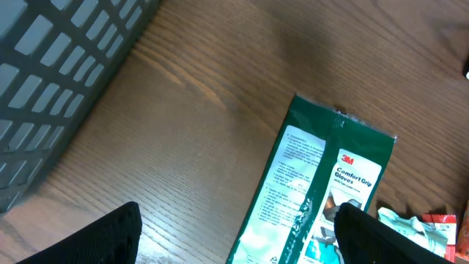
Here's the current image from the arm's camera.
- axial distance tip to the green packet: 17 centimetres.
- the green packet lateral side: Right.
